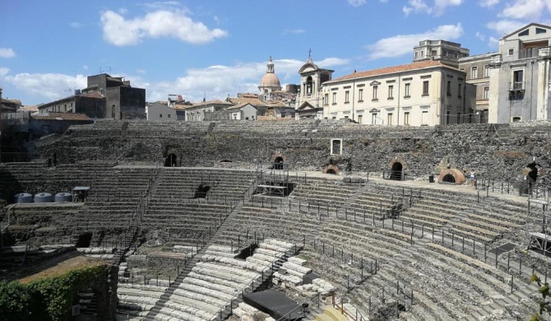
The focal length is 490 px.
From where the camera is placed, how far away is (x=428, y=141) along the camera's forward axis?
28141mm

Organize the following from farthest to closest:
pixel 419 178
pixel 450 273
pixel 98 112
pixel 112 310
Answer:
pixel 98 112
pixel 419 178
pixel 112 310
pixel 450 273

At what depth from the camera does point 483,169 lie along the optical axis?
2548 centimetres

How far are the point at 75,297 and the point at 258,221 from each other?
9548mm

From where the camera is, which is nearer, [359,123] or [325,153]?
[325,153]

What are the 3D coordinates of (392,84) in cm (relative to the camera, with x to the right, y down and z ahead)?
(879, -571, 3641)

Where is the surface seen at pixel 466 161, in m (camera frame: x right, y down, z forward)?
(10.39, 0.07, 26.36)

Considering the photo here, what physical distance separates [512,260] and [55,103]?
49.8m

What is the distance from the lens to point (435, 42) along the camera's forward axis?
2250 inches

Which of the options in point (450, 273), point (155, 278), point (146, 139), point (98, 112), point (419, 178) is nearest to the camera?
point (450, 273)

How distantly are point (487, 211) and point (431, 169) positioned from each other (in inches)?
370

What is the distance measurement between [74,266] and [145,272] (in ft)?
17.4

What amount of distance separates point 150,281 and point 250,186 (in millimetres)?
9339

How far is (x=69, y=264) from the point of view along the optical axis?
18.4 m

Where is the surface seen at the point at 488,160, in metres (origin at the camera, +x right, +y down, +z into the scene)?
(11.11, 0.02, 25.36)

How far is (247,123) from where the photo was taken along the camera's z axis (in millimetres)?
38562

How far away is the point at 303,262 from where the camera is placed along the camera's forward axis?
19.7m

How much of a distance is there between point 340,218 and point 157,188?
1284 cm

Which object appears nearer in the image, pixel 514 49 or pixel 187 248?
pixel 187 248

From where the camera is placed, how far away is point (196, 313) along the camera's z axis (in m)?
18.3

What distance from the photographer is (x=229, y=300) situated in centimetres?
1844

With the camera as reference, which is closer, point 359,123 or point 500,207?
point 500,207

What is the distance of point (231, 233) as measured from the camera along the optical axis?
80.0ft
